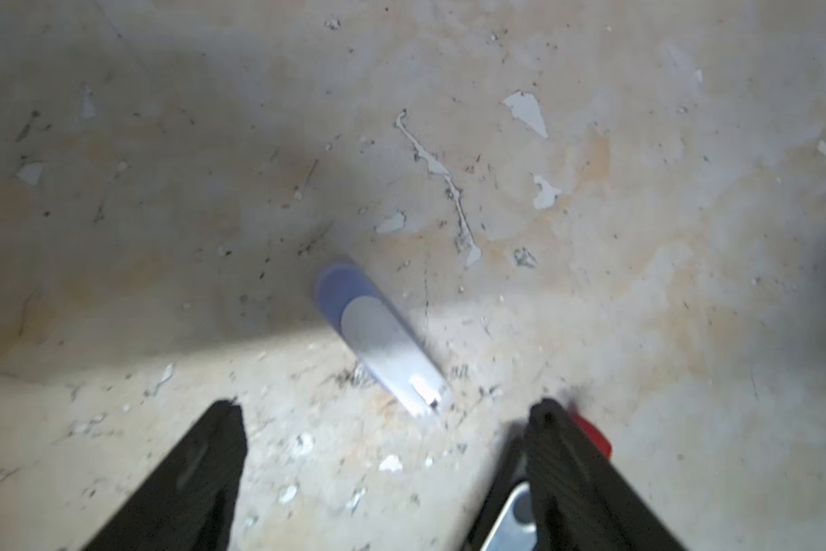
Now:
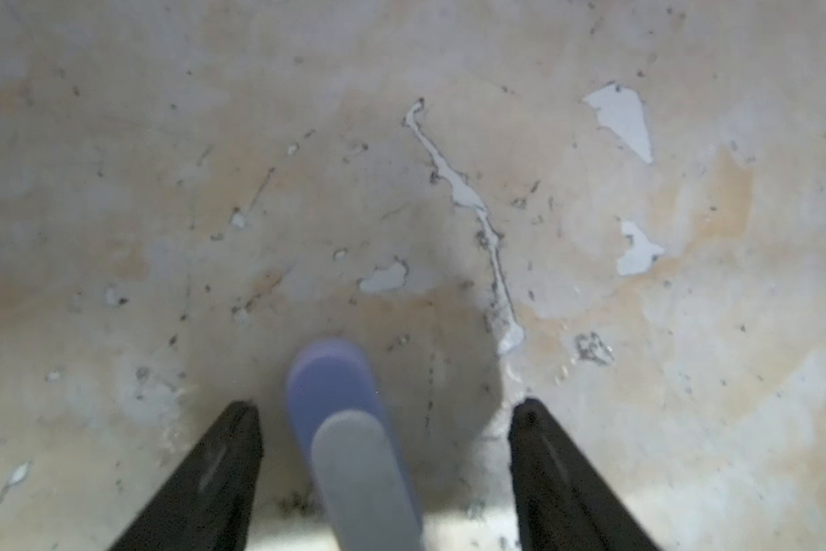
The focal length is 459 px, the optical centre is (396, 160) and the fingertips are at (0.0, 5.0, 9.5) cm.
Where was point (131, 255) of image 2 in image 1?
[232, 222]
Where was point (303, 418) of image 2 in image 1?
[332, 307]
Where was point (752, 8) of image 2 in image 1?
[596, 39]
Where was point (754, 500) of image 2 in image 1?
[637, 348]
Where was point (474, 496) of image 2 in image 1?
[460, 362]
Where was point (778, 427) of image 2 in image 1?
[645, 298]
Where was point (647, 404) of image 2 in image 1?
[562, 291]
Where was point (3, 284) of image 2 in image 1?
[151, 248]
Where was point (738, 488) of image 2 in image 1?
[626, 341]
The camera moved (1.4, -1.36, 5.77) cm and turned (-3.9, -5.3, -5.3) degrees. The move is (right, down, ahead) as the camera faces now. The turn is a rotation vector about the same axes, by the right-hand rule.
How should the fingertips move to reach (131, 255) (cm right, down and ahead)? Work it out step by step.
Same point in image 1: (232, 222)
Lens distortion: small
Corrected for the turn = (232, 222) rotated by (3.9, 5.3, 5.3) degrees = (276, 176)
Disparity in x = 276 - 131 = 145 px
Pixels from centre = 276 - 396 = -120 px
Depth = (focal length × move right - pixels from centre × move ahead) / disparity = (459 × 1.4 - (-120) × 5.77) / 145 = (642.6 - (-692.4)) / 145 = 1335 / 145 = 9.2 cm
Right of the camera = (x - centre x) × depth / focal length = (131 - 396) × 9.2 / 459 = -5.3 cm
Down from the camera = (y - centre y) × depth / focal length = (255 - 160) × 9.2 / 459 = 1.9 cm
Offset = (right, down, depth) - fingertips = (-5.3, 1.9, 9.2) - (0.0, 5.0, 9.5) = (-5.3, -3.1, -0.3) cm
Between the fingers? no
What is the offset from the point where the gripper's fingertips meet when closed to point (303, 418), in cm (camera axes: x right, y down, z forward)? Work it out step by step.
Same point in image 1: (332, 307)
Lens distortion: small
Corrected for the turn = (332, 307) rotated by (3.9, 5.3, 5.3) degrees = (364, 268)
Disparity in y = 268 - 418 = -150 px
Pixels from centre = 268 - 160 = 108 px
Depth = (focal length × move down - pixels from centre × move ahead) / disparity = (459 × (-1.36) - 108 × 5.77) / (-150) = (-624.24 - 623.16) / (-150) = -1247.4 / (-150) = 8.3 cm
Right of the camera ≈ -1.7 cm
Down from the camera ≈ 4.4 cm
Offset = (right, down, depth) - fingertips = (-1.7, 4.4, 8.3) - (0.0, 5.0, 9.5) = (-1.7, -0.6, -1.2) cm
Between the fingers? maybe
